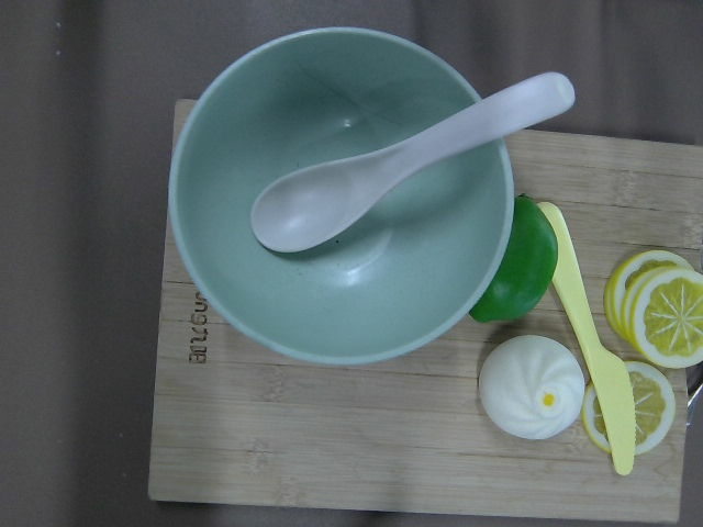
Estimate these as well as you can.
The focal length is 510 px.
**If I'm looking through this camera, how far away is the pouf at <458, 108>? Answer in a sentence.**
I can't spot any pouf.

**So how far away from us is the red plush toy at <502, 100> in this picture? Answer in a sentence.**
This image doesn't seem to have a red plush toy in it.

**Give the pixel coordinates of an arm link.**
I can't find the arm link in this picture.

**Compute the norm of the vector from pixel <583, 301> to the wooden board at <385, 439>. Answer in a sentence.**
The 3D distance between pixel <583, 301> and the wooden board at <385, 439> comes to 14.6 centimetres.

